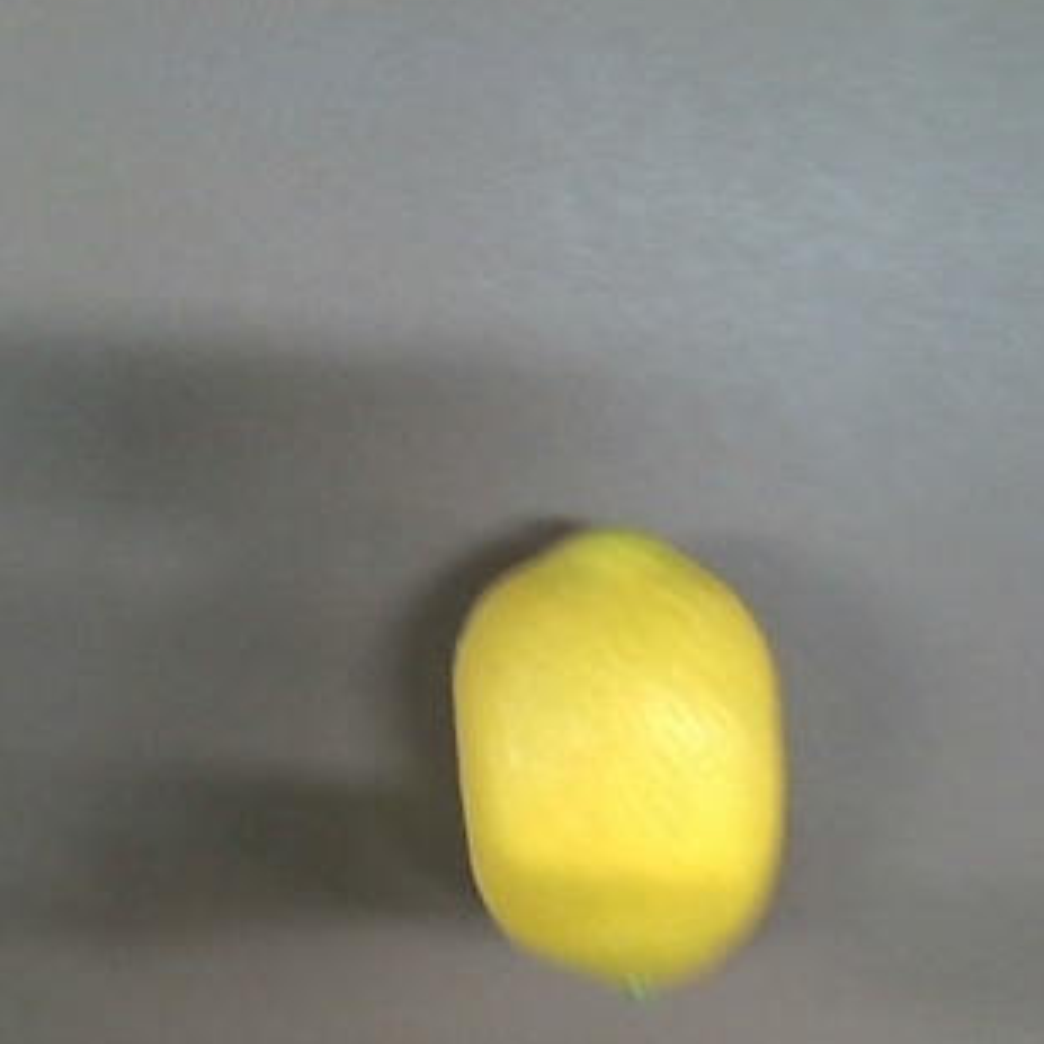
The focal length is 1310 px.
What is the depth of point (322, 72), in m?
0.228
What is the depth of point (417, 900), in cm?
27.1
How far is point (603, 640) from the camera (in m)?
0.208
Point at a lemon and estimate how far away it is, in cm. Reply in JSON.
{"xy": [619, 758], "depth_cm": 20.6}
